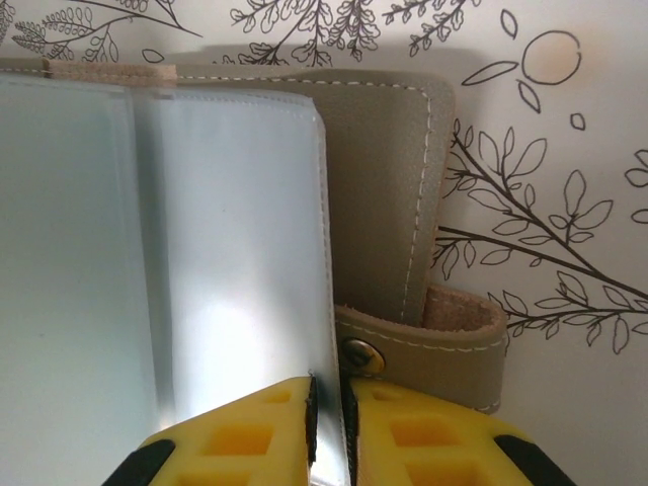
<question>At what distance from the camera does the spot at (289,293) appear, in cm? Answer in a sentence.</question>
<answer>Looking through the camera, the spot at (289,293) is about 8.3 centimeters away.</answer>
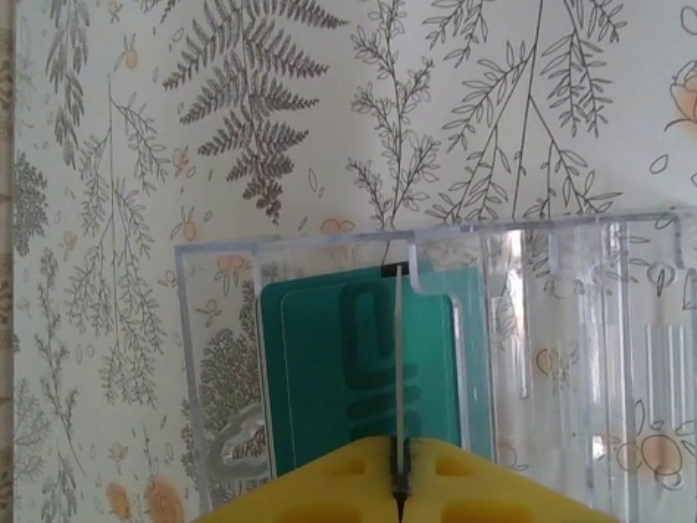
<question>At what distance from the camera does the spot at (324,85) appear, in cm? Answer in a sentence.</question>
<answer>Looking through the camera, the spot at (324,85) is about 22.0 centimeters away.</answer>
